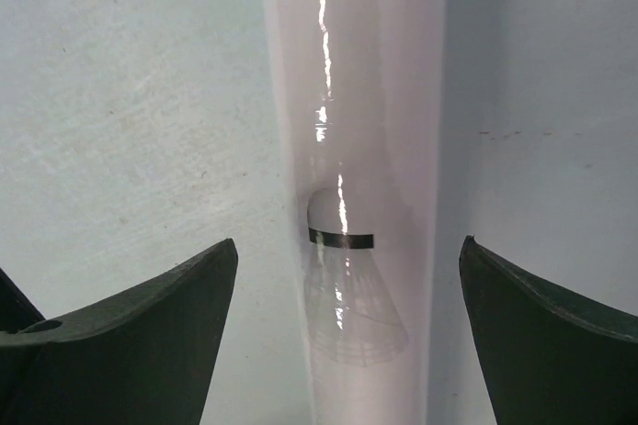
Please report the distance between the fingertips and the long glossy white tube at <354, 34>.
It measures 98 millimetres.
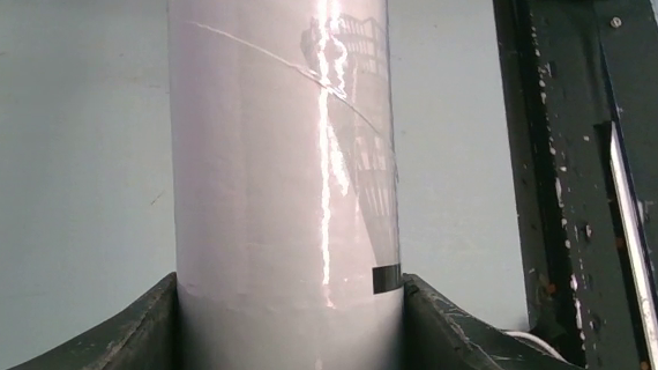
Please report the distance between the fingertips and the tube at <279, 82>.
It measures 64 millimetres.
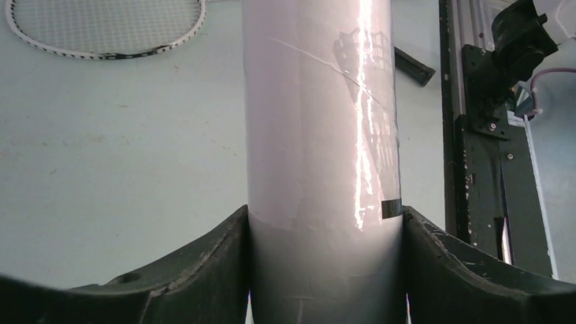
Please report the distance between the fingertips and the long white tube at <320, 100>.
It measures 58 millimetres.
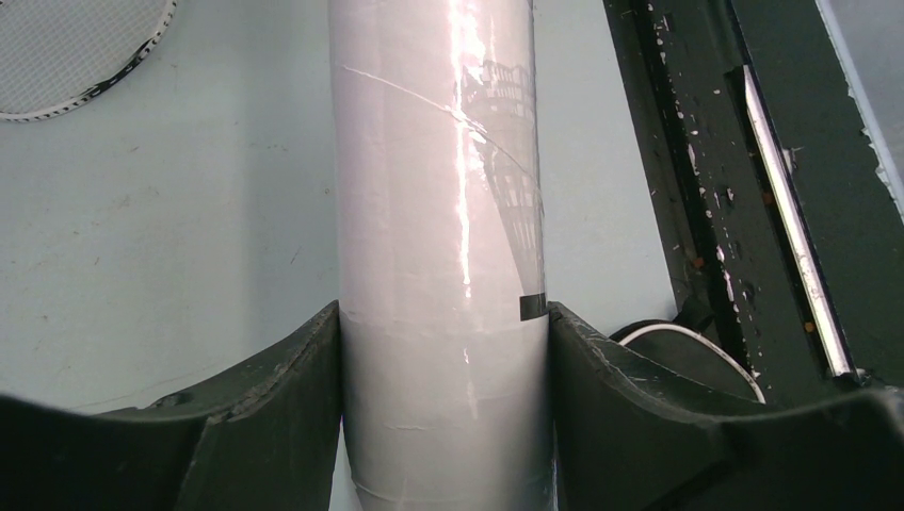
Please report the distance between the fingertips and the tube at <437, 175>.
It measures 56 millimetres.
